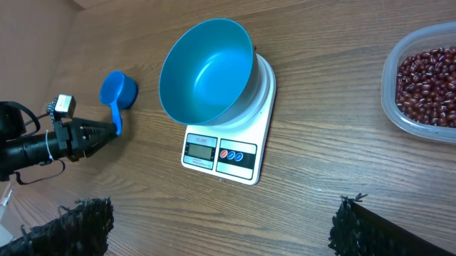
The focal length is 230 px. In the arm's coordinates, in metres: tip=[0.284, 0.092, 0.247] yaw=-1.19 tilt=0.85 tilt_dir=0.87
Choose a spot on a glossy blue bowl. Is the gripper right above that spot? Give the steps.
Glossy blue bowl: at (208, 84)
Where the gripper would land: (316, 201)
Offset right in the picture: about -0.152 m
Offset up in the picture: about 0.192 m
Picture right, in the arm's axes = (cos(yaw), sin(yaw)) = (cos(-1.19), sin(-1.19)) = (0.372, -0.928)
Picture up, in the arm's axes = (-sin(yaw), cos(yaw)) = (0.928, 0.372)
Move = offset right * picture right + offset up * picture up = -0.152 * (0.372, -0.928) + 0.192 * (0.928, 0.372) = (0.122, 0.212) m
New position = tip + move = (0.284, 0.092) + (0.122, 0.212) = (0.406, 0.304) m
Distance to move = sqrt(0.122^2 + 0.212^2) = 0.245 m
Lined up (within 0.02 m)? 0.245 >= 0.02, so no
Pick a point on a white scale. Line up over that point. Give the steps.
White scale: at (224, 146)
Where the gripper would land: (316, 201)
Offset right in the picture: about -0.132 m
Offset up in the picture: about 0.085 m
Picture right, in the arm's axes = (cos(yaw), sin(yaw)) = (cos(-1.19), sin(-1.19)) = (0.372, -0.928)
Picture up, in the arm's axes = (-sin(yaw), cos(yaw)) = (0.928, 0.372)
Move = offset right * picture right + offset up * picture up = -0.132 * (0.372, -0.928) + 0.085 * (0.928, 0.372) = (0.030, 0.154) m
New position = tip + move = (0.284, 0.092) + (0.030, 0.154) = (0.314, 0.246) m
Distance to move = sqrt(0.030^2 + 0.154^2) = 0.157 m
Lined up before the move (within 0.02 m)? 0.157 >= 0.02, so no
